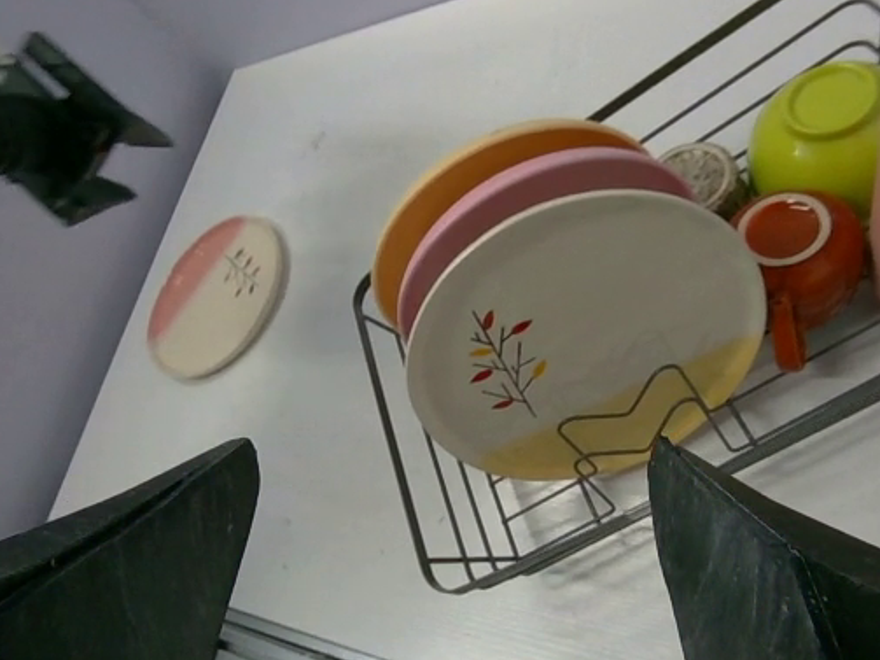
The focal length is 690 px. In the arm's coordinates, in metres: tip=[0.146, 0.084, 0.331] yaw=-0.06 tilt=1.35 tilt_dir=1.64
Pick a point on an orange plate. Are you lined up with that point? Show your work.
Orange plate: pixel (523, 140)
Where the gripper would land if lowered vertically: (748, 609)
Error right in the picture: about -0.043 m
Error up in the picture: about 0.220 m
Picture right, in the arm's axes = (cos(yaw), sin(yaw)) = (cos(-0.06), sin(-0.06)) = (0.998, -0.060)
Picture up, in the arm's axes = (-sin(yaw), cos(yaw)) = (0.060, 0.998)
Move = error right * picture right + error up * picture up = -0.043 * (0.998, -0.060) + 0.220 * (0.060, 0.998) = (-0.030, 0.222) m
Goal = tip + move = (0.146, 0.084) + (-0.030, 0.222) = (0.116, 0.306) m
Distance to move = sqrt((-0.030)^2 + 0.222^2) = 0.224 m
Lined up (within 0.02 m)? 0.224 >= 0.02, so no
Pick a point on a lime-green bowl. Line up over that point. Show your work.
Lime-green bowl: pixel (819, 130)
Where the gripper would land if lowered vertically: (748, 609)
Error right in the picture: about 0.096 m
Error up in the picture: about 0.258 m
Picture right, in the arm's axes = (cos(yaw), sin(yaw)) = (cos(-0.06), sin(-0.06)) = (0.998, -0.060)
Picture up, in the arm's axes = (-sin(yaw), cos(yaw)) = (0.060, 0.998)
Move = error right * picture right + error up * picture up = 0.096 * (0.998, -0.060) + 0.258 * (0.060, 0.998) = (0.111, 0.252) m
Goal = tip + move = (0.146, 0.084) + (0.111, 0.252) = (0.257, 0.336) m
Distance to move = sqrt(0.111^2 + 0.252^2) = 0.275 m
Already lined up (within 0.02 m)? 0.275 >= 0.02, so no
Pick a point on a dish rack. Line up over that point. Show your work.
Dish rack: pixel (485, 529)
Where the gripper would land if lowered vertically: (748, 609)
Error right in the picture: about -0.178 m
Error up in the picture: about 0.065 m
Picture right, in the arm's axes = (cos(yaw), sin(yaw)) = (cos(-0.06), sin(-0.06)) = (0.998, -0.060)
Picture up, in the arm's axes = (-sin(yaw), cos(yaw)) = (0.060, 0.998)
Move = error right * picture right + error up * picture up = -0.178 * (0.998, -0.060) + 0.065 * (0.060, 0.998) = (-0.174, 0.076) m
Goal = tip + move = (0.146, 0.084) + (-0.174, 0.076) = (-0.028, 0.160) m
Distance to move = sqrt((-0.174)^2 + 0.076^2) = 0.190 m
Already lined up (within 0.02 m)? 0.190 >= 0.02, so no
